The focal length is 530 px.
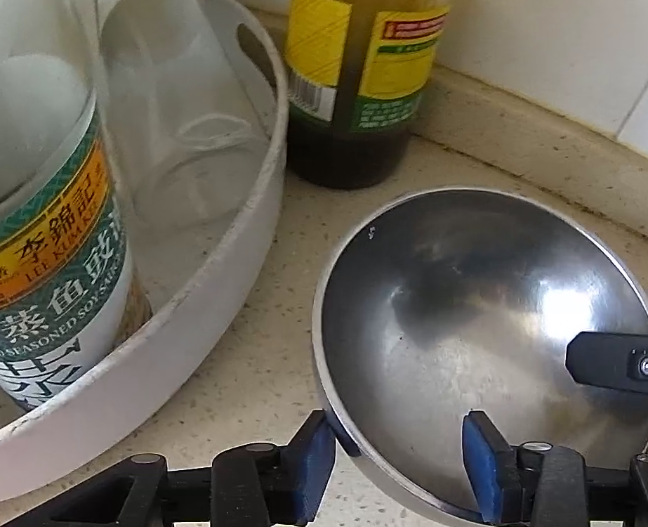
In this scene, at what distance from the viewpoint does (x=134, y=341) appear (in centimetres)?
13.4

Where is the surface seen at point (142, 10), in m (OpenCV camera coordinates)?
(-0.083, -0.111, 0.203)

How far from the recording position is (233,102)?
0.628ft

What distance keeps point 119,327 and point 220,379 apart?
67 millimetres

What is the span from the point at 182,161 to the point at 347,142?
0.085m

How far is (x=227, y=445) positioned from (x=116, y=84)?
144 mm

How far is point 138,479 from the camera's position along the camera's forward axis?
8.6 cm

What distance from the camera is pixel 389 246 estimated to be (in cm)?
16.8

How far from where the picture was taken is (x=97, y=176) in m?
0.106

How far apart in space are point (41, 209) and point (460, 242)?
0.431ft

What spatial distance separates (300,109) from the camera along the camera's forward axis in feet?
0.744

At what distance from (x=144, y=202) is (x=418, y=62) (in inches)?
4.81

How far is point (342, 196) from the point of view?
10.14 inches

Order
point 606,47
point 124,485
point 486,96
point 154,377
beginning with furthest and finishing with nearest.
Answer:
point 486,96
point 606,47
point 154,377
point 124,485

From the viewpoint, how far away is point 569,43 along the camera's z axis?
0.750 ft

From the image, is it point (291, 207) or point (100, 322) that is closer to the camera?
point (100, 322)

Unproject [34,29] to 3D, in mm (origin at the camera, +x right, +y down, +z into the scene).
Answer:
(-54, -42, 77)

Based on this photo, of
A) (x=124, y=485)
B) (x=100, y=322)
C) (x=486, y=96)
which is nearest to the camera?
(x=124, y=485)

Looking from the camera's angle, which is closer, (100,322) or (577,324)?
(100,322)

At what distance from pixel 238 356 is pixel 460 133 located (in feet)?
0.569

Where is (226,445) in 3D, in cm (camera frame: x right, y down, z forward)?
(-3.7, 6.4, 18.0)

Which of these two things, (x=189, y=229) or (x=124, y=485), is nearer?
(x=124, y=485)

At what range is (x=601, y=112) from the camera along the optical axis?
0.247m
